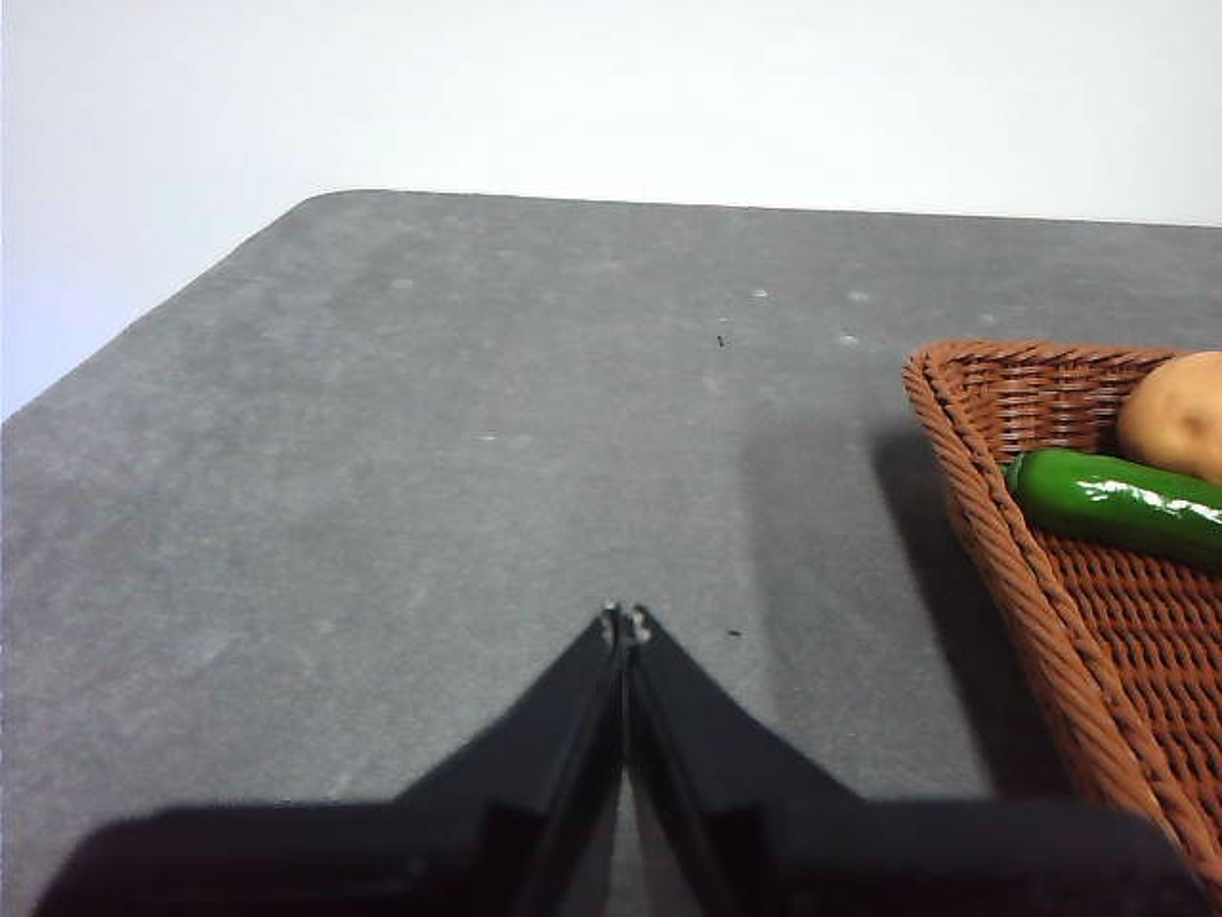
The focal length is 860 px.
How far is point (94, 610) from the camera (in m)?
0.30
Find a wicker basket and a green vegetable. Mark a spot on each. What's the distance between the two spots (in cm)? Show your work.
Wicker basket: pixel (1114, 629), depth: about 29.6 cm
Green vegetable: pixel (1100, 497), depth: about 32.3 cm
Offset across the image: about 4.5 cm
Depth offset = 32.3 - 29.6 = 2.7 cm
Straight-line distance = sqrt(offset across the image^2 + depth offset^2) = sqrt(4.5^2 + 2.7^2) = 5.2 cm
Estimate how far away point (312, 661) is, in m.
0.29
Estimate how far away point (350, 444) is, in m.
0.40
